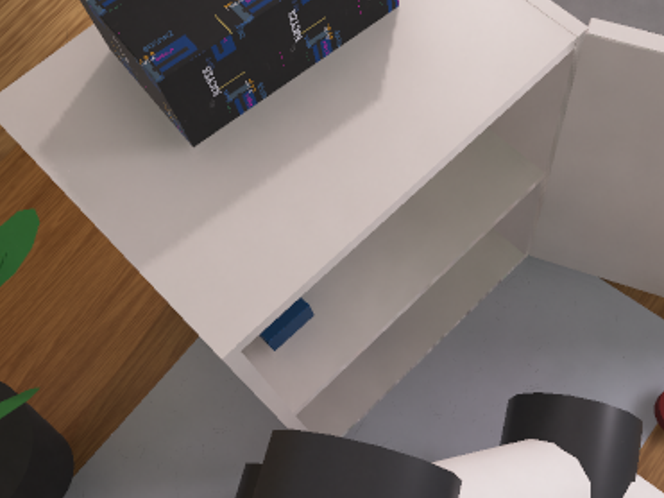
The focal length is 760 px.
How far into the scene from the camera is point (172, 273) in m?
0.431

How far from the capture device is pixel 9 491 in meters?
0.619

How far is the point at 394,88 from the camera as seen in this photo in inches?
18.20

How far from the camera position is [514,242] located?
0.754 meters

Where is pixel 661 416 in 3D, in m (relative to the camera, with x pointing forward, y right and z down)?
(0.664, 0.299, 0.152)

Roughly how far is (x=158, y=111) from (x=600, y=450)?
1.218 feet

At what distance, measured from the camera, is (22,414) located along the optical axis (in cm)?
64.4

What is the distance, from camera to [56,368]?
2.573ft

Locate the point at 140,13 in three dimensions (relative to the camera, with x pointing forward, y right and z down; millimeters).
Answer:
(426, -101, -125)

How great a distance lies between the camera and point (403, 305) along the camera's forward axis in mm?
577

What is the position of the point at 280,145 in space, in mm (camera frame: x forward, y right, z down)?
(456, -30, -60)

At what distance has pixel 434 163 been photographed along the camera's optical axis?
43.7cm

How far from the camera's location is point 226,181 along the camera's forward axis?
0.450 metres
